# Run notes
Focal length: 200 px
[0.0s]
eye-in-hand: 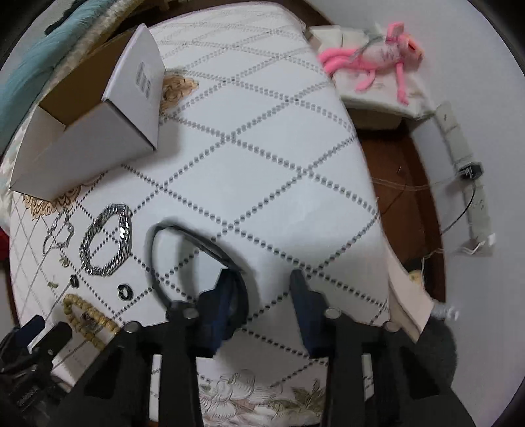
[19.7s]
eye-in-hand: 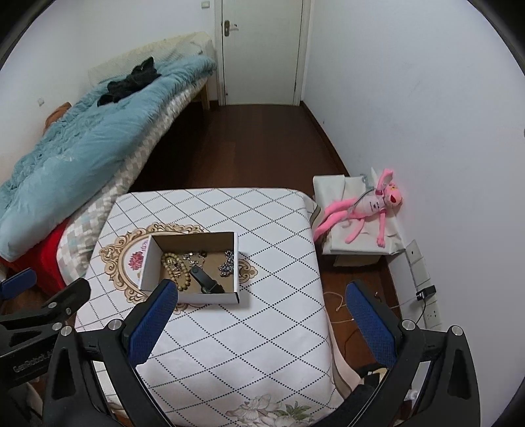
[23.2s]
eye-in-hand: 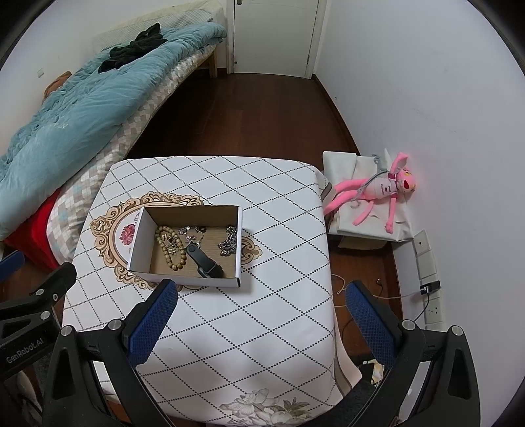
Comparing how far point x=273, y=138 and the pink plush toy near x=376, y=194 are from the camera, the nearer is the pink plush toy near x=376, y=194.
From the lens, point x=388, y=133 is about 76.2 cm away.
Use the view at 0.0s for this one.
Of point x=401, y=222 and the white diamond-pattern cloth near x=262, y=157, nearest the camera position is the white diamond-pattern cloth near x=262, y=157.
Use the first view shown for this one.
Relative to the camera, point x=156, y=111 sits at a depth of 14.3 cm.
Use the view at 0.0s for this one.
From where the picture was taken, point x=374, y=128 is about 54.0 cm away.
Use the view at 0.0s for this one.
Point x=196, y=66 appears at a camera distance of 16.0 cm.
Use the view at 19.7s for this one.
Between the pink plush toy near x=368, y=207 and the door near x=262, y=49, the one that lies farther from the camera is the door.
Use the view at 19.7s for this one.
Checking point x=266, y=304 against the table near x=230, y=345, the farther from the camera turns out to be point x=266, y=304.
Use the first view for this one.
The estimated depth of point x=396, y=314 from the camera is 14.8 cm.
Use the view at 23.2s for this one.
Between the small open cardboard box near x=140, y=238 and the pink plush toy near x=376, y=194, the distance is 81.6 cm.
